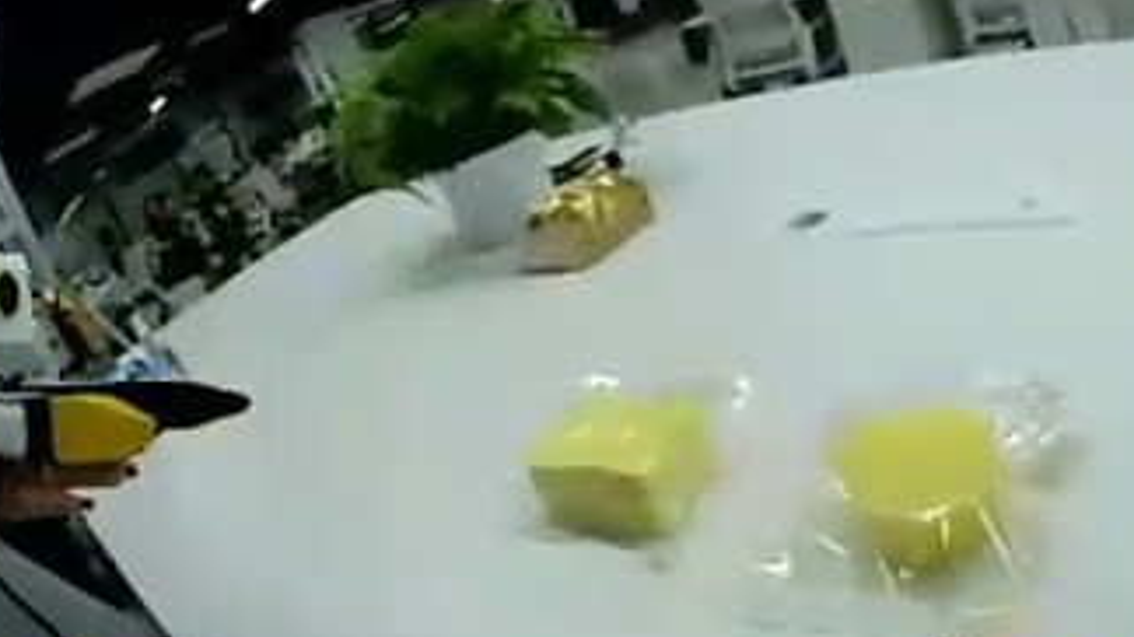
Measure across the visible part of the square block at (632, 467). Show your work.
Actual size ~ 10.5 cm
Endpoints: (530, 467), (719, 467)
Size in the image = 719 - 530 = 189 px
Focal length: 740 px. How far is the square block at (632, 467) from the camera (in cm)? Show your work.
Distance = focal length * actual size / size in the image = 740 * 10.5 / 189 = 41.1 cm
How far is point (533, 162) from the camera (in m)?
0.943
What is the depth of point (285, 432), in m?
0.734
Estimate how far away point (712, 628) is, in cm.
31.0
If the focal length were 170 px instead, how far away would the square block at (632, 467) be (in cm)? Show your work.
Distance = focal length * actual size / size in the image = 170 * 10.5 / 189 = 9.4 cm
